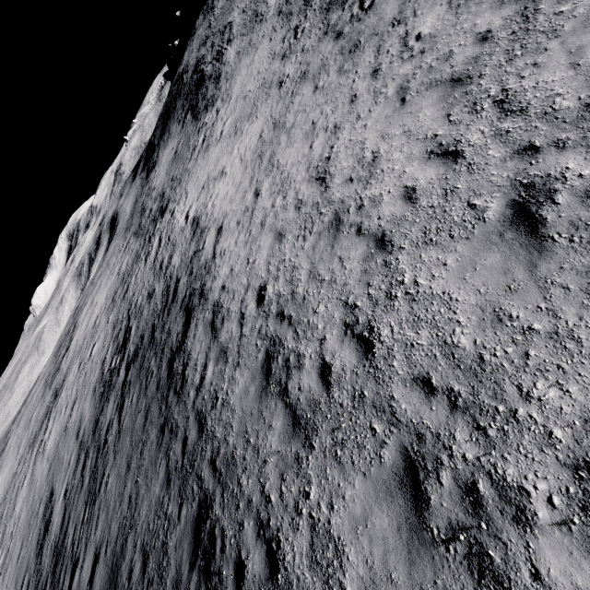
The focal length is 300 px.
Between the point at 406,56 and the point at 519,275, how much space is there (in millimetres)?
8122

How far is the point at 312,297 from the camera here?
7.12m

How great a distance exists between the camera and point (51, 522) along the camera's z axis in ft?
58.0

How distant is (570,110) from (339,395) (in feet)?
19.3

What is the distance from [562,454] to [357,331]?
322 centimetres

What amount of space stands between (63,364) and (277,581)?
39.9 m

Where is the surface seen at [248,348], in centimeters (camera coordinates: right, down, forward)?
(-131, 149, 828)

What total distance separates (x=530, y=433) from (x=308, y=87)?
50.6 feet

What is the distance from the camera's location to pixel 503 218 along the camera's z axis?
4582mm

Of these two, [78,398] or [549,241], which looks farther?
[78,398]

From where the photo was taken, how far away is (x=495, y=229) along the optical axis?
15.1 ft

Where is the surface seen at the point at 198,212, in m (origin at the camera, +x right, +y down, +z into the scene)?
(-6.05, -5.18, 18.53)

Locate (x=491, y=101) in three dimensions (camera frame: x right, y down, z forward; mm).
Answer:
(3802, -3731, 5699)

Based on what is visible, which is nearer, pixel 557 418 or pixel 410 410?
pixel 557 418

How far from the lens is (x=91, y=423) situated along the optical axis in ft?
58.6

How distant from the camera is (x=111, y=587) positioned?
9.47 meters

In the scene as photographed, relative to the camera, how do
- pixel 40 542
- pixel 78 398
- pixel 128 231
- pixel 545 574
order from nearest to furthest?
pixel 545 574 → pixel 40 542 → pixel 78 398 → pixel 128 231

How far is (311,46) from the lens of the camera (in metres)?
15.9

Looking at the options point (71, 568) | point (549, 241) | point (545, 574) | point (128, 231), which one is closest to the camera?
point (545, 574)

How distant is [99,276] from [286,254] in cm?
5129

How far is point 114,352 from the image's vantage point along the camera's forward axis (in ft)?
65.2

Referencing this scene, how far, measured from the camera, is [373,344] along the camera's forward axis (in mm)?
5320

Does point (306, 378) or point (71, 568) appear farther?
point (71, 568)
